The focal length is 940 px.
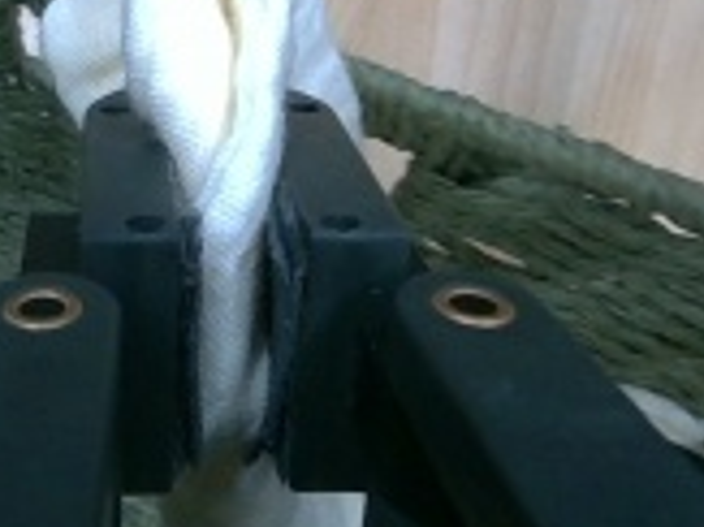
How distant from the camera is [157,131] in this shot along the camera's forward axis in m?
0.099

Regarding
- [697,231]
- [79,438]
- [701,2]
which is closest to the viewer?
[79,438]

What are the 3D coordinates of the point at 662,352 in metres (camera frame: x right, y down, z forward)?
(0.058, 0.017, 0.204)

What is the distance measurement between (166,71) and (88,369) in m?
0.043

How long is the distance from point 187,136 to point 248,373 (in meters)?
0.025

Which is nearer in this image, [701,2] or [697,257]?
[697,257]

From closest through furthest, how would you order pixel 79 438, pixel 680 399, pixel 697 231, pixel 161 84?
pixel 79 438, pixel 161 84, pixel 697 231, pixel 680 399

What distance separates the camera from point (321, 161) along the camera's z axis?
99mm

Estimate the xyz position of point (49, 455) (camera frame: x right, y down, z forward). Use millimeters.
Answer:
(-19, 12, 59)

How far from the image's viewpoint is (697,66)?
312mm

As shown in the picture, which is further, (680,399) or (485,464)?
(680,399)

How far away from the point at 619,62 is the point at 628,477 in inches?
10.33

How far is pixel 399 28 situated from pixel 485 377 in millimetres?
240

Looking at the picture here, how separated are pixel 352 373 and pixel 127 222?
0.025 m

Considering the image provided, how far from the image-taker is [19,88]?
196mm

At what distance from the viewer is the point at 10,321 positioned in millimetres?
71

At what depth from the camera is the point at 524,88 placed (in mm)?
298

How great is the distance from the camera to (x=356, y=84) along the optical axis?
152 millimetres

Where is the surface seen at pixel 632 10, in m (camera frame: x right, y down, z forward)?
(0.085, -0.080, 0.315)

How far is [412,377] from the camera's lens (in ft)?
0.247

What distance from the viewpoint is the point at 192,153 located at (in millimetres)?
97

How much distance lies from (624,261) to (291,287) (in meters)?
0.103

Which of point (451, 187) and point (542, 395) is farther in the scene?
point (451, 187)
